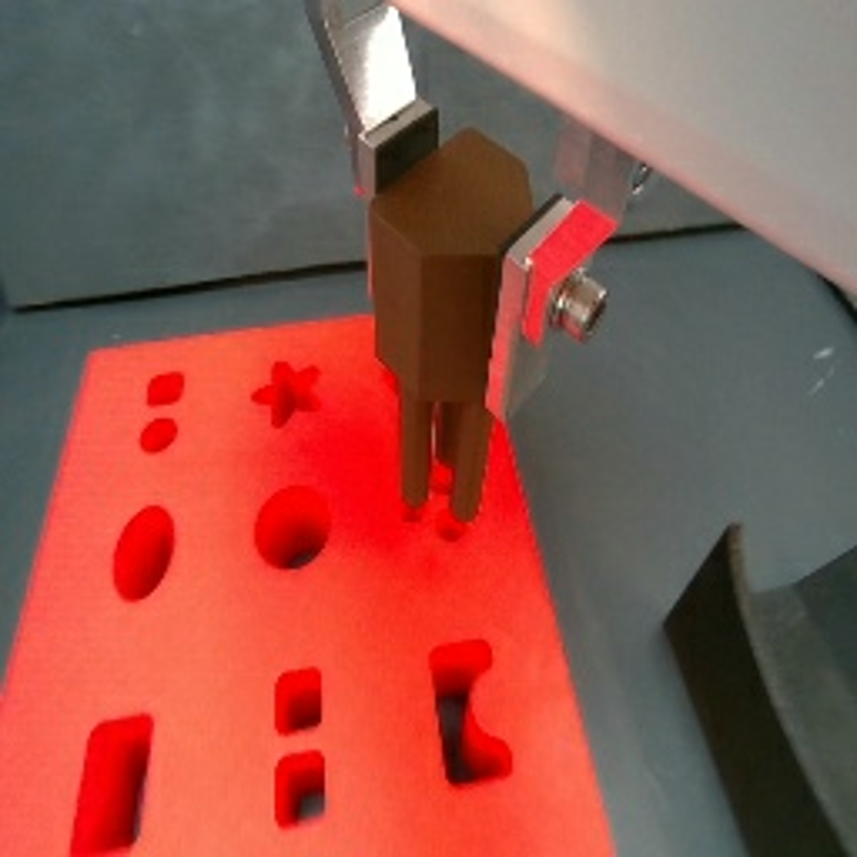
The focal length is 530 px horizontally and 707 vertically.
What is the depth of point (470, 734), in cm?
21.7
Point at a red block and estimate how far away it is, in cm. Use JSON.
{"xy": [289, 607], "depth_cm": 22.8}
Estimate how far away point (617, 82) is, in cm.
7.2
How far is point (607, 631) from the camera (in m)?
0.278
